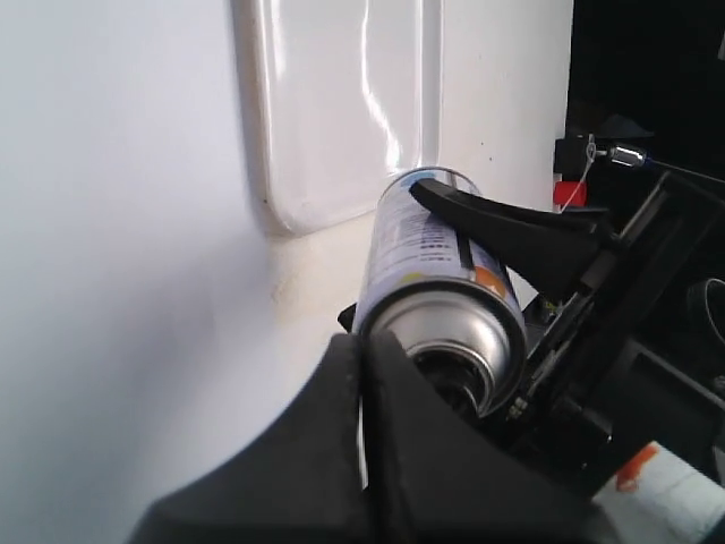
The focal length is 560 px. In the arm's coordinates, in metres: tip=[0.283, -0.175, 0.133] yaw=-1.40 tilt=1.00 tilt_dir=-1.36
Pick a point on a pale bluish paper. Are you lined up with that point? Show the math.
Pale bluish paper: at (114, 226)
Spot straight below the gripper: (1, 260)
Gap right in the picture ≈ 0.043 m
Gap up in the picture ≈ 0.003 m
Picture right, in the arm's axes = (cos(yaw), sin(yaw)) = (cos(-1.40), sin(-1.40)) = (0.170, -0.985)
Picture up, in the arm's axes = (-sin(yaw), cos(yaw)) = (0.985, 0.170)
Move = gap right × picture right + gap up × picture up = 0.043 × (0.170, -0.985) + 0.003 × (0.985, 0.170) = (0.010, -0.042) m
Target = tip + move = (0.283, -0.175) + (0.010, -0.042) = (0.293, -0.217) m
Distance to move = √(0.010² + (-0.042)²) = 0.043 m
Lined up (within 0.02 m)? 0.043 ≥ 0.02, so no
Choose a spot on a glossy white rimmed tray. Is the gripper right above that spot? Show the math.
Glossy white rimmed tray: at (339, 101)
Spot straight below the gripper: (1, 260)
Gap right in the picture ≈ 0.199 m
Gap up in the picture ≈ 0.045 m
Picture right, in the arm's axes = (cos(yaw), sin(yaw)) = (cos(-1.40), sin(-1.40)) = (0.170, -0.985)
Picture up, in the arm's axes = (-sin(yaw), cos(yaw)) = (0.985, 0.170)
Move = gap right × picture right + gap up × picture up = 0.199 × (0.170, -0.985) + 0.045 × (0.985, 0.170) = (0.078, -0.188) m
Target = tip + move = (0.283, -0.175) + (0.078, -0.188) = (0.361, -0.363) m
Distance to move = √(0.078² + (-0.188)²) = 0.204 m
Lined up (within 0.02 m)? 0.204 ≥ 0.02, so no
